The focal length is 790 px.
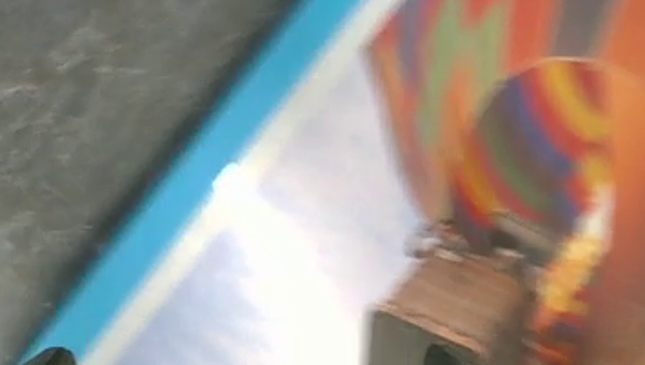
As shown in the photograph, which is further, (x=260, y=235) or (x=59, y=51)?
(x=260, y=235)

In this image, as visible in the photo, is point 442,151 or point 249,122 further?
point 442,151

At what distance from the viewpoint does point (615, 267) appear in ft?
1.50

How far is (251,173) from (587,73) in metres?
0.19

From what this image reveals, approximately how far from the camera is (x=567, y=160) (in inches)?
17.31

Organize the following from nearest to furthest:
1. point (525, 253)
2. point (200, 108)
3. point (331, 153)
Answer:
point (200, 108), point (331, 153), point (525, 253)

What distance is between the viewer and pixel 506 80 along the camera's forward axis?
16.62 inches

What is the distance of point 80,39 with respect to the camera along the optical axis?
34.4 centimetres

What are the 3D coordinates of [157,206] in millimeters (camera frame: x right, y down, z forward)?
(-76, 11, 357)

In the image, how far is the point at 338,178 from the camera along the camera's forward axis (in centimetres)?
39.1

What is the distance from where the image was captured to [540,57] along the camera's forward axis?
42.8 cm

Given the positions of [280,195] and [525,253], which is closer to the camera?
[280,195]

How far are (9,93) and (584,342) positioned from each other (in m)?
0.33

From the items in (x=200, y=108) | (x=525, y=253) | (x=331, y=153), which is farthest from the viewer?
(x=525, y=253)

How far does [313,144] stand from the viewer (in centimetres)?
38.6

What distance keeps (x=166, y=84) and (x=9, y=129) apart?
0.07 m

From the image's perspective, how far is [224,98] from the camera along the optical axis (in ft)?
1.21

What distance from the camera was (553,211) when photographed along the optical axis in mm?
439

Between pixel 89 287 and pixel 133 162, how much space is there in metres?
0.06

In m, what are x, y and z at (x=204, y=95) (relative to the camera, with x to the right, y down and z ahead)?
(-0.055, -0.040, 0.366)

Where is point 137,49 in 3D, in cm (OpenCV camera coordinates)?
(-8.4, -5.9, 35.3)

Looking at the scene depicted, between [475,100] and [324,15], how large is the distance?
0.09 m

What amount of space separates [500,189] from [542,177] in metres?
0.03
